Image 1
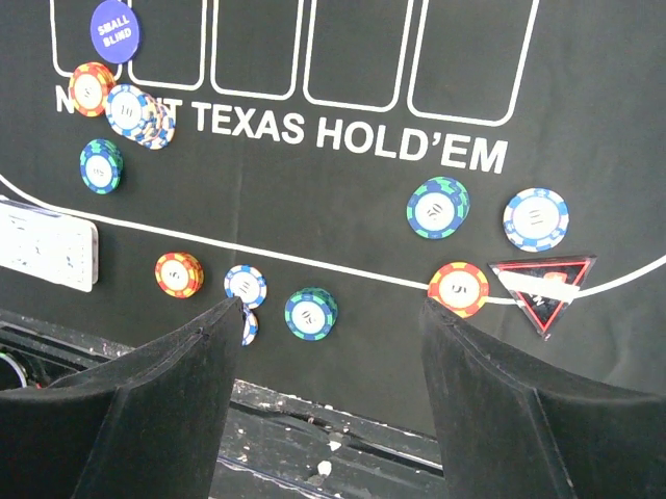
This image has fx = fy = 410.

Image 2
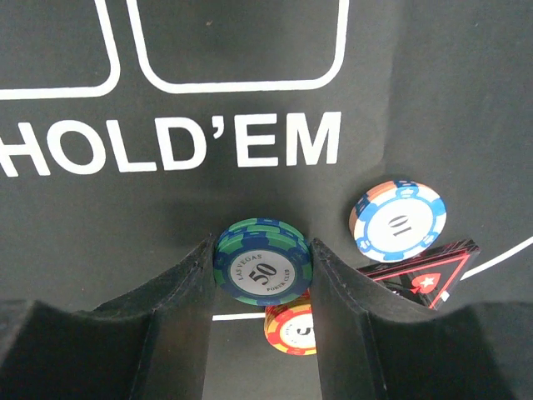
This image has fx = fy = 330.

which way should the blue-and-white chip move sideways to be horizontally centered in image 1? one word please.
Left
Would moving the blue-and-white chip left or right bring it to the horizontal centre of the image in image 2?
Left
